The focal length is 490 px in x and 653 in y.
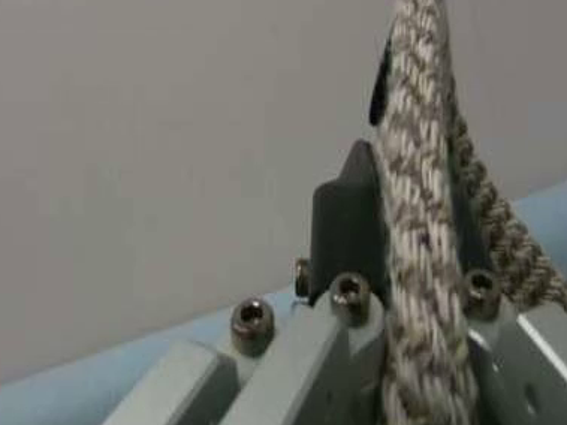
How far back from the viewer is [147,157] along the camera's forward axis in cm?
74.8

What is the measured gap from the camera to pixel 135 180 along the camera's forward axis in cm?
75.7

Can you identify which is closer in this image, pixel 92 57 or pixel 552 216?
pixel 552 216

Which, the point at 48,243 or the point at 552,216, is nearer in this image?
the point at 552,216

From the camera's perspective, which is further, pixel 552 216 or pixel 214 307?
pixel 214 307

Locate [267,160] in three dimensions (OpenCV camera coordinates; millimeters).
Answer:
(-22, -58, 717)

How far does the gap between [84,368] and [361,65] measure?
505 millimetres

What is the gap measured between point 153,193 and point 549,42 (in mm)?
599

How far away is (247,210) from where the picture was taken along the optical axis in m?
0.734

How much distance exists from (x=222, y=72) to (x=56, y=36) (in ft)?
0.828

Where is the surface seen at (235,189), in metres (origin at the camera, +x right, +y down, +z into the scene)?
(-0.069, -0.027, 0.732)

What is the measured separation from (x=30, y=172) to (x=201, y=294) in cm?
29.9

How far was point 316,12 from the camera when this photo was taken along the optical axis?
26.36 inches

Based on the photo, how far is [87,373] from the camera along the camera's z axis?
27.86 inches

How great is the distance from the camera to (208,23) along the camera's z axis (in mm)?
697

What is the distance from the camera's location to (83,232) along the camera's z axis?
78.6cm

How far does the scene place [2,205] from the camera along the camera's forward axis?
2.627 feet

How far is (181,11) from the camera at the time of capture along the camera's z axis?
0.701 metres

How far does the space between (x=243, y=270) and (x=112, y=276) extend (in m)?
0.208

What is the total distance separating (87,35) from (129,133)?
12.3 cm

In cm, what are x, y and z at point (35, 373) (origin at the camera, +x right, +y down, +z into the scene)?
(-40.0, 19.4, 83.9)
